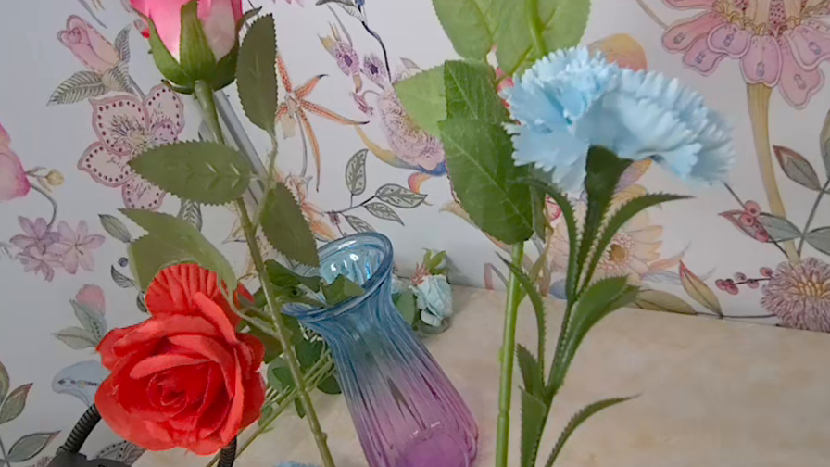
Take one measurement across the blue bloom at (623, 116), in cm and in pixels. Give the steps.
True span ≈ 5.6 cm
Endpoints: (513, 123), (711, 111)
Span in the image = √((711 − 513)² + (123 − 111)²) = 198 px
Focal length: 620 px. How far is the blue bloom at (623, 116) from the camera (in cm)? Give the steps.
Depth = focal length × true span ÷ span in the image = 620 × 5.6 ÷ 198 = 17.5 cm
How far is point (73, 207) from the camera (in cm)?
80.1
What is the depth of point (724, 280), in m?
0.58
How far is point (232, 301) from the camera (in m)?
0.29
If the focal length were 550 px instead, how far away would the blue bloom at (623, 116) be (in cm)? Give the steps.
Depth = focal length × true span ÷ span in the image = 550 × 5.6 ÷ 198 = 15.6 cm
